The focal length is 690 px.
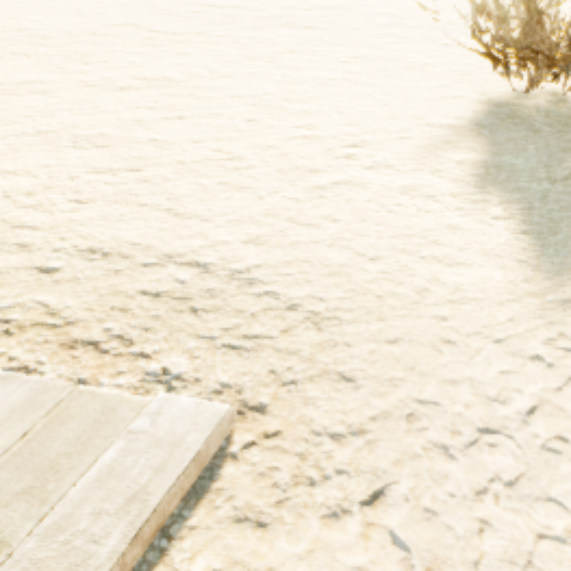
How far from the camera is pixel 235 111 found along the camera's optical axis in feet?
14.8

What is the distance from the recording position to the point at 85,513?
1.64 m

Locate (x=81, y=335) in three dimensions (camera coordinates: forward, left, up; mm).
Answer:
(2373, 620, -163)

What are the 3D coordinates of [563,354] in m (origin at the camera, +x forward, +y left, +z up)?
(2.08, -0.89, -0.22)

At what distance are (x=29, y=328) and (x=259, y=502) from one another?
3.66 ft

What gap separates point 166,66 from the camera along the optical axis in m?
5.62

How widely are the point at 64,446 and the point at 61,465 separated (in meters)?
0.07

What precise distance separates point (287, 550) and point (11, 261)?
5.83ft

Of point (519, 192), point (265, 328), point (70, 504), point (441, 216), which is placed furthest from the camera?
point (519, 192)

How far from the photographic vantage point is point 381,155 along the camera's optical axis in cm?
376

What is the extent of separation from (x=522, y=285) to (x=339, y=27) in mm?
5274

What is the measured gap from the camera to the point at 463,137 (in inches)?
157

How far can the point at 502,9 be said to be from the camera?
4075 millimetres

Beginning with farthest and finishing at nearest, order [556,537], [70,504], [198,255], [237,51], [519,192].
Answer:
[237,51], [519,192], [198,255], [70,504], [556,537]

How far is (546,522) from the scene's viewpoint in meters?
1.53

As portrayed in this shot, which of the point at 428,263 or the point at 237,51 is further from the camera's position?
the point at 237,51

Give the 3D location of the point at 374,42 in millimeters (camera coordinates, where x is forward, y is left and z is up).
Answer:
(6406, -857, 2227)

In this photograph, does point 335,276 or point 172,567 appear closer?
point 172,567

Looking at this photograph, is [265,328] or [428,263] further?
[428,263]

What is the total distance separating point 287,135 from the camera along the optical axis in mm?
4088

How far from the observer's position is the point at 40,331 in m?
2.41

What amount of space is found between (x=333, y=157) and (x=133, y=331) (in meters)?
1.77

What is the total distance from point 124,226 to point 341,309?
113cm
